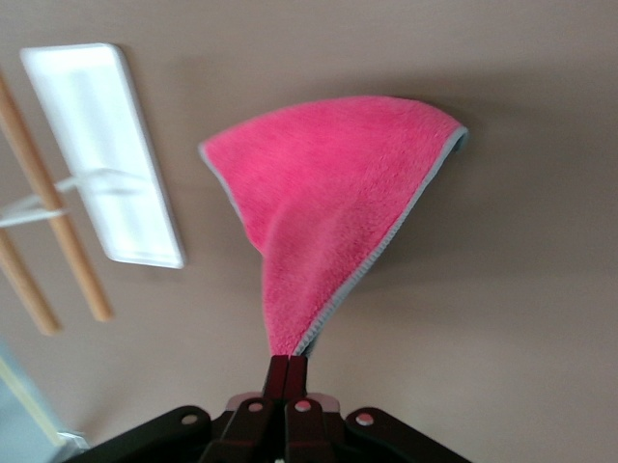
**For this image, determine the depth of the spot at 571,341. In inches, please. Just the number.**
13.9

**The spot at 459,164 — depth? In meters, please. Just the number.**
0.298

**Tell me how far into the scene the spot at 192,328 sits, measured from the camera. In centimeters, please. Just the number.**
51.1

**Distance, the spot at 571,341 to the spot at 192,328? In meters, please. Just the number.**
0.440

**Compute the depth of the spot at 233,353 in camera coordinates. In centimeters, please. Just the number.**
51.4

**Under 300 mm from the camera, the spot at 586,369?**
nope

